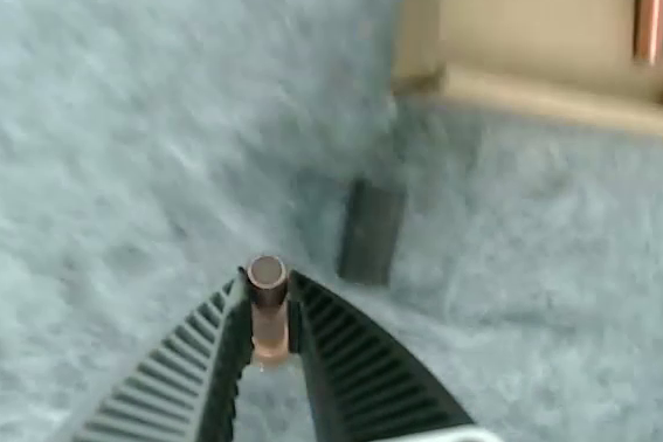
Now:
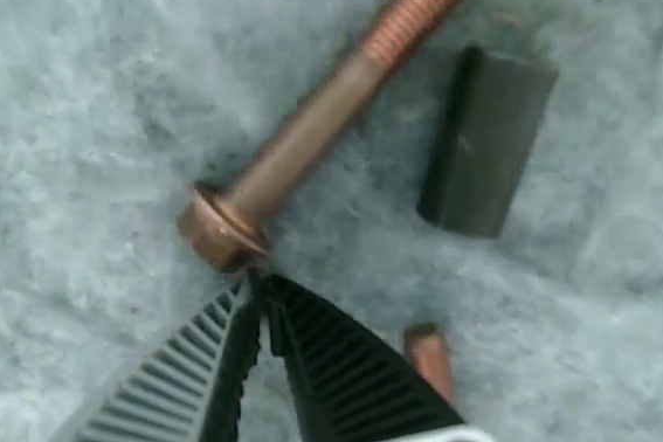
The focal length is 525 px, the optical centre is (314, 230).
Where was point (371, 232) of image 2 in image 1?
hidden
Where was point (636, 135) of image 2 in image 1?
[467, 224]
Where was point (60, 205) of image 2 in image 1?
[119, 278]
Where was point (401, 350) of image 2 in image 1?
hidden
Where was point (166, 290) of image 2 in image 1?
hidden
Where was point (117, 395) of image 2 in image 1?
on the gripper
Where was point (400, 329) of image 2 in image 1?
hidden
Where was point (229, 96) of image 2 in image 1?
[223, 210]
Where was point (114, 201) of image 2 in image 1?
[152, 275]
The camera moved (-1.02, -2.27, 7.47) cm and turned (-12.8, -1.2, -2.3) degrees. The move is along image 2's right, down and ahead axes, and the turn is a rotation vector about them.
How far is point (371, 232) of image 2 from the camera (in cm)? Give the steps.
Same point in image 1: hidden, so can't triangulate
Depth by eye ~ 12.4 cm
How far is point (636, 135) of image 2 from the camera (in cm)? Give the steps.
Same point in image 1: (467, 224)
Lens distortion: small
With the camera's turn undone = (467, 224) rotated by (12.8, 1.2, 2.3) degrees = (486, 111)
Disparity in x = 486 - 636 = -150 px
Pixels from centre = 486 - 314 = 172 px
Depth = (focal length * move right - pixels from centre * move ahead) / disparity = (525 * (-1.02) - 172 * 7.47) / (-150) = (-535.5 - 1284.84) / (-150) = -1820.34 / (-150) = 12.1 cm
